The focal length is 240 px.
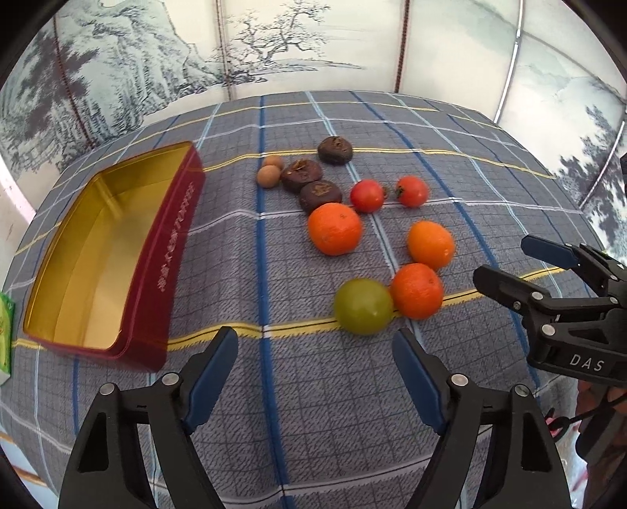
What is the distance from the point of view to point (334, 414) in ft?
0.416

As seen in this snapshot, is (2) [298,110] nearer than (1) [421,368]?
No

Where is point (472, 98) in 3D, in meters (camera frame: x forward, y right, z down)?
(0.562, 0.564, -0.598)

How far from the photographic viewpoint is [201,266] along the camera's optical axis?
0.601 feet

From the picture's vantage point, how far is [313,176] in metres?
0.223

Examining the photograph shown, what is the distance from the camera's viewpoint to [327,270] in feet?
0.605

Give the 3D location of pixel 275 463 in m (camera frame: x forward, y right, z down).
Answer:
(0.107, -0.023, 0.119)

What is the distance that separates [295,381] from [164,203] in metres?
0.165

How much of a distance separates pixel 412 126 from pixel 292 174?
28.3 centimetres

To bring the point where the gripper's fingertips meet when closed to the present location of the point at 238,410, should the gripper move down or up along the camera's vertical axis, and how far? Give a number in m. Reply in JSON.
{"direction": "down", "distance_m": 0.046}

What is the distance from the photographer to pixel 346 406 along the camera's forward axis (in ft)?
0.424

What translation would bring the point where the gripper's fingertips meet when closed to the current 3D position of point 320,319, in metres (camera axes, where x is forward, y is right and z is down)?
(0.032, 0.005, 0.002)

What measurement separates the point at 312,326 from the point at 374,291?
50 mm

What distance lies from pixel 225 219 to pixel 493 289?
216 millimetres

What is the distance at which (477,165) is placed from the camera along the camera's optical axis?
0.963 ft

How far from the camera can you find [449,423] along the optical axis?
0.169ft

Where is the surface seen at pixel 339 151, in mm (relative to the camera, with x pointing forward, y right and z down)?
(252, 29, -130)

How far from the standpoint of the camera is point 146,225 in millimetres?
216

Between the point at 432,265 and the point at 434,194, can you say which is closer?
the point at 432,265

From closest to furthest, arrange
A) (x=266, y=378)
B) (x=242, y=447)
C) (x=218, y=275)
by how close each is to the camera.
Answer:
(x=242, y=447) → (x=266, y=378) → (x=218, y=275)

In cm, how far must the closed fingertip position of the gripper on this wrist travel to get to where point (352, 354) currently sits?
3.9

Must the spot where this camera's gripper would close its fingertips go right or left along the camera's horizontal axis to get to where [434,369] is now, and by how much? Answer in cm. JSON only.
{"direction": "right", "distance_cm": 4.4}

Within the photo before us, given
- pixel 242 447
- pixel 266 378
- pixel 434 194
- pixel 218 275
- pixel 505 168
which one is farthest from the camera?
pixel 505 168

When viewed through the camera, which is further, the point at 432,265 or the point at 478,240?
the point at 478,240

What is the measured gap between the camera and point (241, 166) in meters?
0.262

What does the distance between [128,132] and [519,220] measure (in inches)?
37.16

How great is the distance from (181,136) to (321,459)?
1.606 feet
